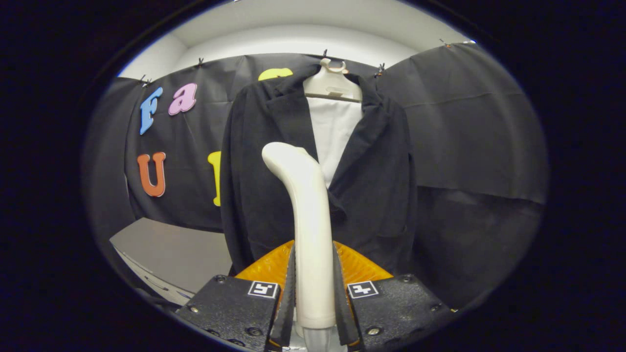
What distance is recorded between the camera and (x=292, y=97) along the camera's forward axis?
0.242 meters

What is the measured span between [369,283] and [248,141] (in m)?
0.263

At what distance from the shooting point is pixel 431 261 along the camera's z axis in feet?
1.508

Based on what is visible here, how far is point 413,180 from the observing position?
34.0 cm

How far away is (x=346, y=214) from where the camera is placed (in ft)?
0.909

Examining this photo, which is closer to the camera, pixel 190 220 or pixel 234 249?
pixel 234 249

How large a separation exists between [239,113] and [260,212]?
0.212 metres

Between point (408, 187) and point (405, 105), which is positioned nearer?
point (408, 187)

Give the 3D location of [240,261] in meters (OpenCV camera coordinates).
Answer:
(-0.158, 0.196, 0.252)

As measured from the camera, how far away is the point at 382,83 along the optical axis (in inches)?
28.91

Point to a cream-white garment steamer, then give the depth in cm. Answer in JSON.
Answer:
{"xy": [307, 215], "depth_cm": 11.9}

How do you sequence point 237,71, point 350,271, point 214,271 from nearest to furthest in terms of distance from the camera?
point 350,271
point 214,271
point 237,71

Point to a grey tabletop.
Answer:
(168, 254)

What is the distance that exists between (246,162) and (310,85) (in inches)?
8.56

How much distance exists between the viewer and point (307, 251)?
0.104 metres

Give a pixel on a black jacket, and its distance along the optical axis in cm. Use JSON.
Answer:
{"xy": [376, 181], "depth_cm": 29.5}

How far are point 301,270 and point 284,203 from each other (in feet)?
0.520

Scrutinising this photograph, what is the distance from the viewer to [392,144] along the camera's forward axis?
0.987 feet

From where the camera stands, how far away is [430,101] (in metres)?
0.444

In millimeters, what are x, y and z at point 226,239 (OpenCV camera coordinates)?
(-179, 139, 248)

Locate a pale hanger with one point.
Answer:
(333, 83)
